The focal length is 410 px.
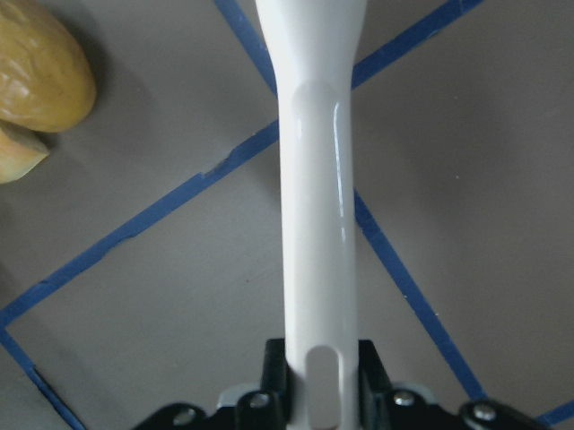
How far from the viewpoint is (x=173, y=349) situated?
263 millimetres

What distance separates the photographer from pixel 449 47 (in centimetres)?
21.0

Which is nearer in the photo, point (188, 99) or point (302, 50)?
point (302, 50)

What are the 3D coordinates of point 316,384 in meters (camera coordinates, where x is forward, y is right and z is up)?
(0.131, 0.008, -0.055)

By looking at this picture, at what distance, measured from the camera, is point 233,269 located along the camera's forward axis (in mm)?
247

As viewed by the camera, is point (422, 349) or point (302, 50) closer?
point (302, 50)

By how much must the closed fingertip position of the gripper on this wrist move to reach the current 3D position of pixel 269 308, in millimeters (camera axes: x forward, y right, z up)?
(92, -25, 1)

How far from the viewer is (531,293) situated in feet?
0.783

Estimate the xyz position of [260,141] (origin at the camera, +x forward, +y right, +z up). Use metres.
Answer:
(0.228, -0.017, 0.039)

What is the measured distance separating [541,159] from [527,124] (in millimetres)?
21

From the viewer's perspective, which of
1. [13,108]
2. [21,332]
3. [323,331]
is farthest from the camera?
[21,332]

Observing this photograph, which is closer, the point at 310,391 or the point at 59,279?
the point at 310,391

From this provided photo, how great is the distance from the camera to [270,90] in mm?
220

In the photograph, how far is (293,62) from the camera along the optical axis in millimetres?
134

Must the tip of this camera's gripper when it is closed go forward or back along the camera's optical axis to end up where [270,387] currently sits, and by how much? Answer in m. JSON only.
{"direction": "back", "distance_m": 0.037}

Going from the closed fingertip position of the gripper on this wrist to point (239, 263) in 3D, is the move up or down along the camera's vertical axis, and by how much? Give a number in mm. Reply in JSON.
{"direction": "up", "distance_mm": 29}

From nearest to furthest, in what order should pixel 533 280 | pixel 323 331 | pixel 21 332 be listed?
1. pixel 323 331
2. pixel 533 280
3. pixel 21 332

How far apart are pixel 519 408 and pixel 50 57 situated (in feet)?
1.086

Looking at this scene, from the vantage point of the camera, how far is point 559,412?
254 mm

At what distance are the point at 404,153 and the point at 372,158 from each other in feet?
0.057

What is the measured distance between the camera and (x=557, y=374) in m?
0.249

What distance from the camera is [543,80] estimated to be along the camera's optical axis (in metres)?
0.212

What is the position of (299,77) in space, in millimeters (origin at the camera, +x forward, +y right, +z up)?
(134, 2, 43)

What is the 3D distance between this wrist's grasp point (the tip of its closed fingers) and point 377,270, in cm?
9.4

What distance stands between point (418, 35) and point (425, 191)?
8.1 centimetres

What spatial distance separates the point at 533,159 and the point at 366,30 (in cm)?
11.2

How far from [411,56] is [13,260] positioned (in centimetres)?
26.0
